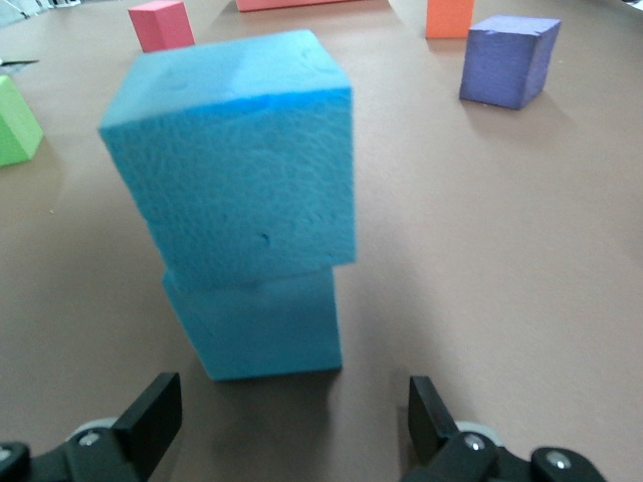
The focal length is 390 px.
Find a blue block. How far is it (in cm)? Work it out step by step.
Pixel: (509, 49)
Opposite edges: (466, 50), (548, 66)
Size in the image = √((548 − 466)² + (66 − 50)²) = 84 px
Physical size ≈ 7.7 cm
Distance from the camera = focal length × physical size ÷ size in the image = 390 × 7.7 ÷ 84 = 35.8 cm
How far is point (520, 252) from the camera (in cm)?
22.0
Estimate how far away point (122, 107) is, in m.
0.098
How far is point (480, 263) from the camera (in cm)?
21.5
